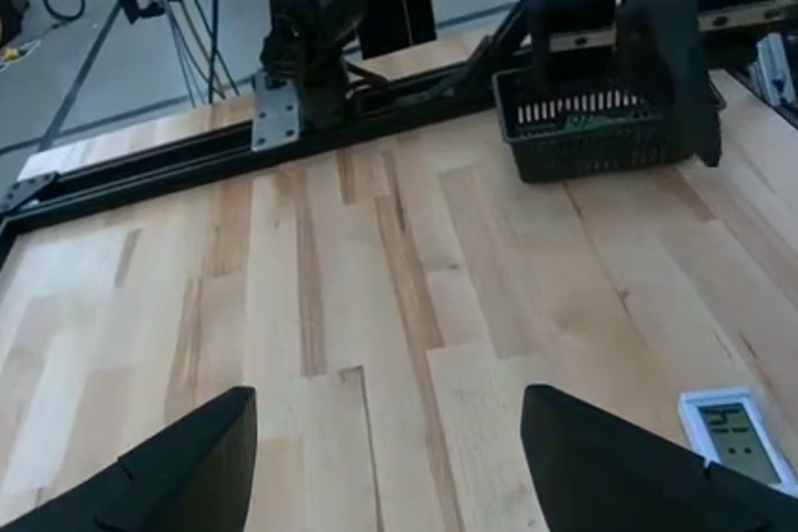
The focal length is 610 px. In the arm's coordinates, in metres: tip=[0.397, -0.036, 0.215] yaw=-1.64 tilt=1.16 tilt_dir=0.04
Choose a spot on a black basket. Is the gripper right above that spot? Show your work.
Black basket: pixel (584, 128)
Where the gripper would land: below the image
Gap right in the image ≈ 0.135 m
Gap up in the image ≈ 0.346 m
Image right, in the arm's axes = (cos(yaw), sin(yaw)) = (cos(-1.64), sin(-1.64)) = (-0.069, -0.998)
Image up, in the arm's axes = (-sin(yaw), cos(yaw)) = (0.998, -0.069)
Move = gap right × image right + gap up × image up = 0.135 × (-0.069, -0.998) + 0.346 × (0.998, -0.069) = (0.336, -0.159) m
Target = tip + move = (0.397, -0.036) + (0.336, -0.159) = (0.733, -0.195) m
Length of the move = √(0.336² + (-0.159)²) = 0.372 m
Lined up (within 0.02 m)? 0.372 ≥ 0.02, so no
